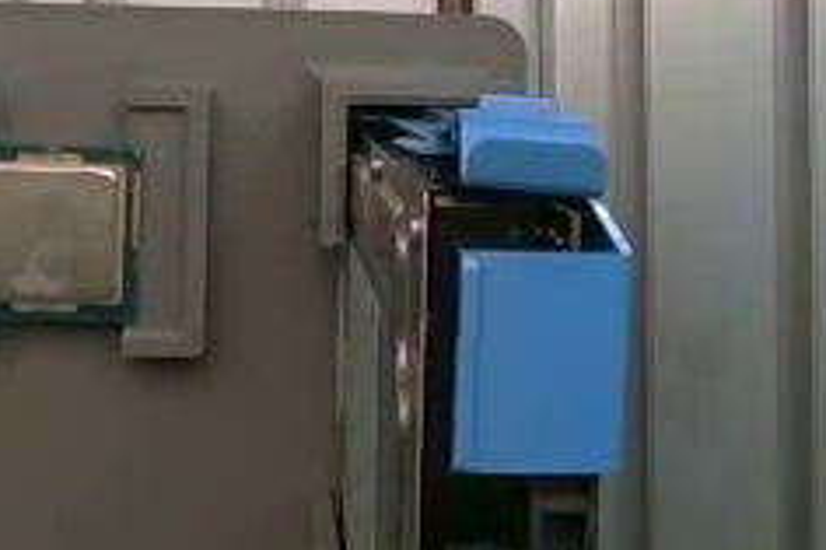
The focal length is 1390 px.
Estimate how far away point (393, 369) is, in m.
0.178
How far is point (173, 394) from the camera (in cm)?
30.7
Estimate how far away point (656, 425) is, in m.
0.327
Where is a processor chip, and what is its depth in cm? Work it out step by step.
Position in the image: (47, 211)
Edges: (48, 322), (53, 150)
Apparent span = sqrt((53 - 48)^2 + (322 - 150)^2) = 172 px
Real span: about 3.7 cm
Distance = focal length * real span / apparent span = 1390 * 3.7 / 172 = 29.9 cm
